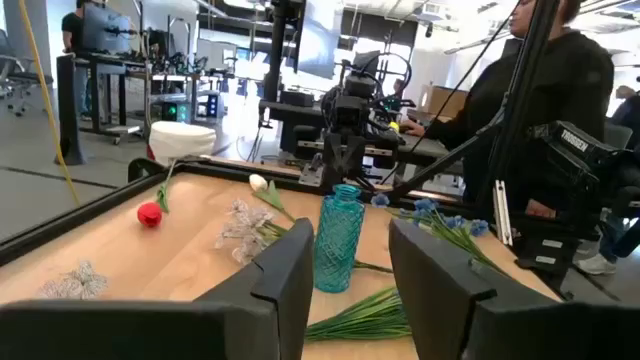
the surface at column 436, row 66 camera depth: 476 centimeters
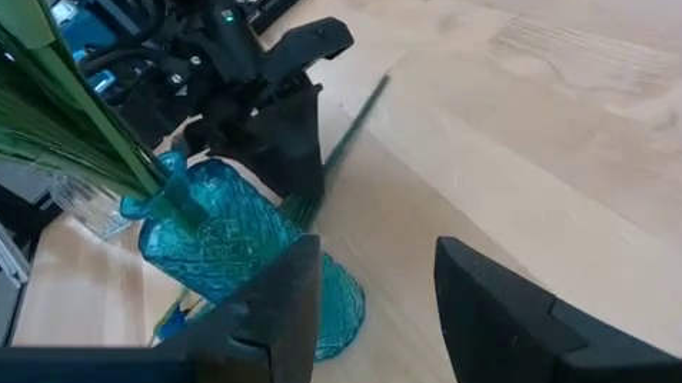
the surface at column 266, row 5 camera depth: 64 centimeters
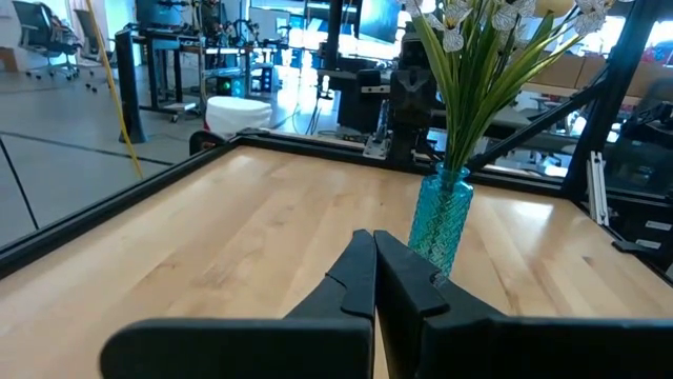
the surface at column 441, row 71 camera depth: 31 centimeters
